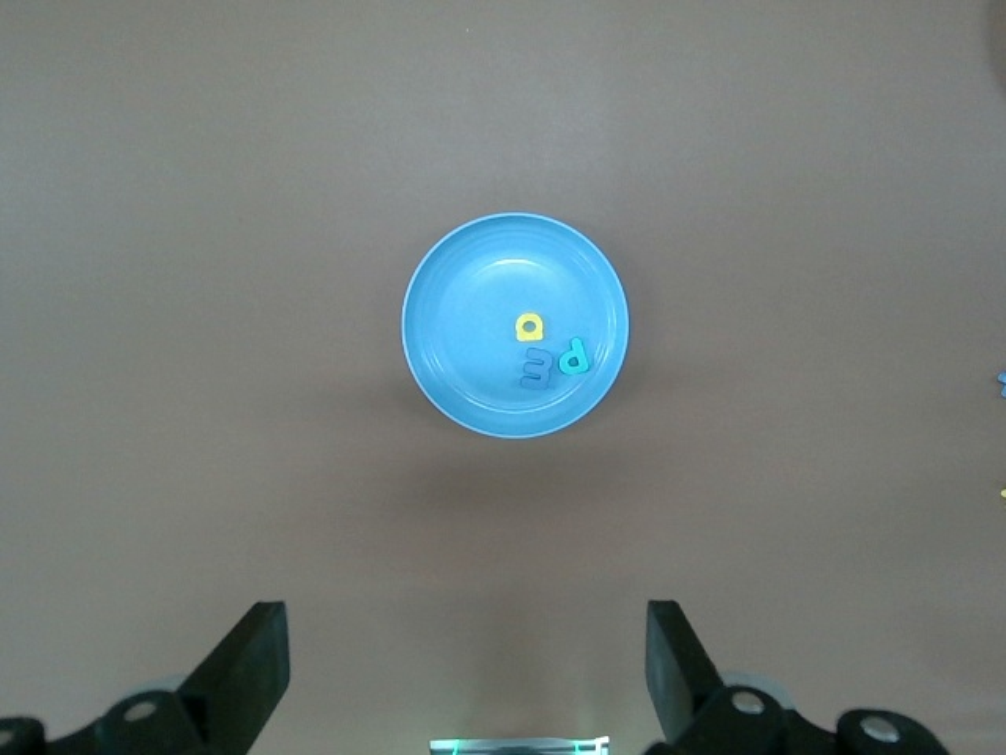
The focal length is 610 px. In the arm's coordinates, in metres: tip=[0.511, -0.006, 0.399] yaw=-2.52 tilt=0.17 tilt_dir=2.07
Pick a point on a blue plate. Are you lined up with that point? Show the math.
Blue plate: at (514, 313)
Spot straight below the gripper: (505, 338)
Error right in the picture ≈ 0.009 m
Error up in the picture ≈ 0.022 m
Picture right, in the arm's axes = (cos(yaw), sin(yaw)) = (cos(-2.52), sin(-2.52)) = (-0.813, -0.582)
Picture up, in the arm's axes = (-sin(yaw), cos(yaw)) = (0.582, -0.813)
Move = error right · picture right + error up · picture up = 0.009 · (-0.813, -0.582) + 0.022 · (0.582, -0.813) = (0.005, -0.023) m
New position = tip + move = (0.511, -0.006) + (0.005, -0.023) = (0.516, -0.029) m
Length of the move = √(0.005² + (-0.023)²) = 0.024 m
Lined up (within 0.02 m)? 0.024 ≥ 0.02, so no
